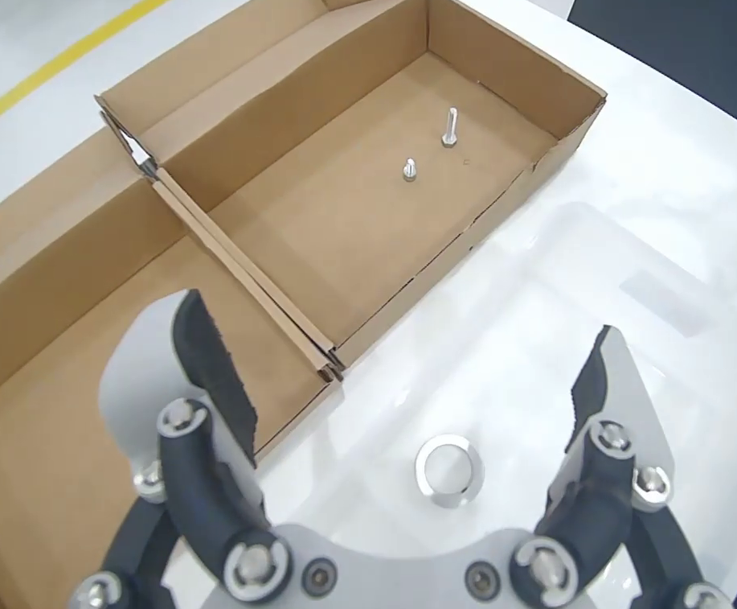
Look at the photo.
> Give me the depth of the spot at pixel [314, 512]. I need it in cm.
27.7
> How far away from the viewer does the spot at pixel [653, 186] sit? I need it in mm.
352
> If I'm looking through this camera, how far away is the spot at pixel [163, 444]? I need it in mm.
75
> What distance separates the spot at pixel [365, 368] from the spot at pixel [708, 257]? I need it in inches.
13.0
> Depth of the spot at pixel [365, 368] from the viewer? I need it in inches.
12.2
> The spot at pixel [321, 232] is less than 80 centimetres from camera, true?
Yes
